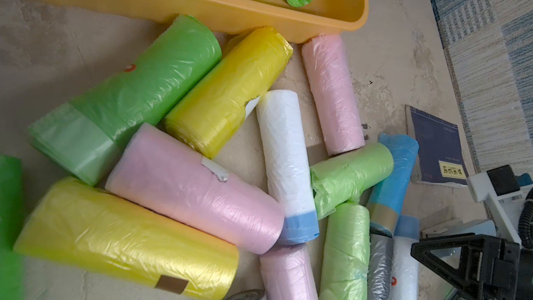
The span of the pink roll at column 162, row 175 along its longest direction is 12.6 cm.
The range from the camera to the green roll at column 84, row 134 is 16.5 cm.
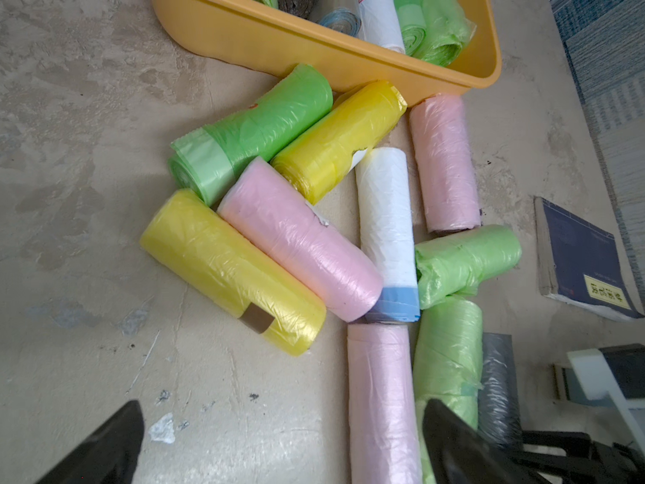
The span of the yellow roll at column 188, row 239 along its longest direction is 12.5 cm.
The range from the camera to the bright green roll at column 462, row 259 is 25.5 cm.
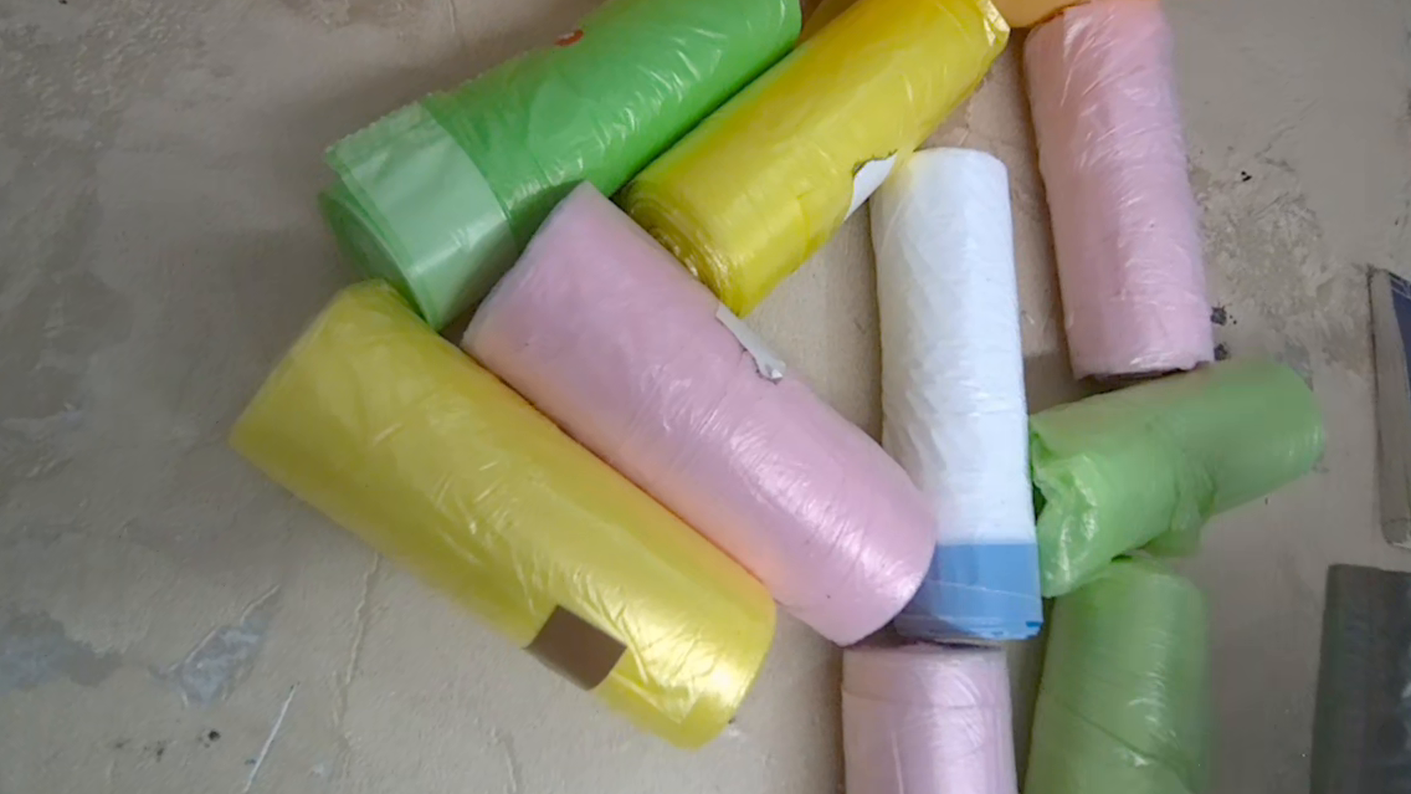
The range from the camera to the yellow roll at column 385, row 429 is 17.7 cm.
